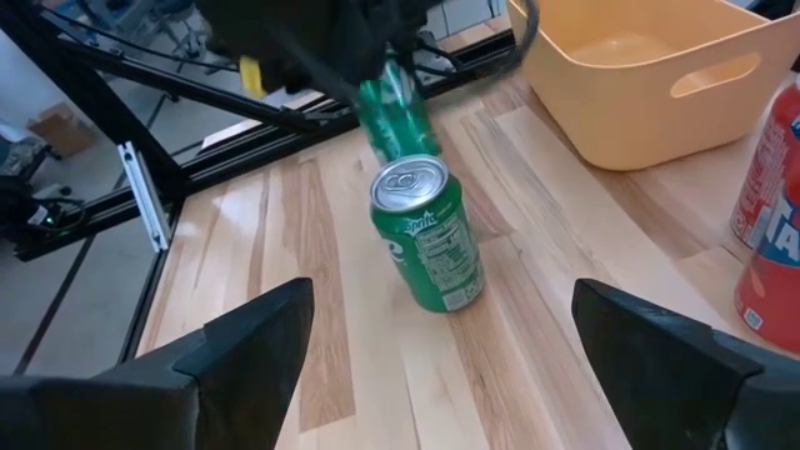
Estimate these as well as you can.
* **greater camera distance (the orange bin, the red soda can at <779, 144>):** orange bin
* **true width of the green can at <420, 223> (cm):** 6
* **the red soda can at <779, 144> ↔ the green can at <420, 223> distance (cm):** 22
